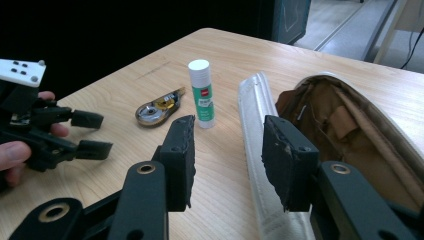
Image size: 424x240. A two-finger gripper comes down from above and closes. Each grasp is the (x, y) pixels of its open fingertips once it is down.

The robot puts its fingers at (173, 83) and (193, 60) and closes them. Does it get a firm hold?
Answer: No

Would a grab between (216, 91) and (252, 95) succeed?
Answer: No

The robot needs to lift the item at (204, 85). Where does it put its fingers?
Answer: [[183, 89], [219, 83]]

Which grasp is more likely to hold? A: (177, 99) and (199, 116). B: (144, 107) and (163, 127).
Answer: B

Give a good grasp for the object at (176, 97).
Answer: [[133, 119], [186, 101]]

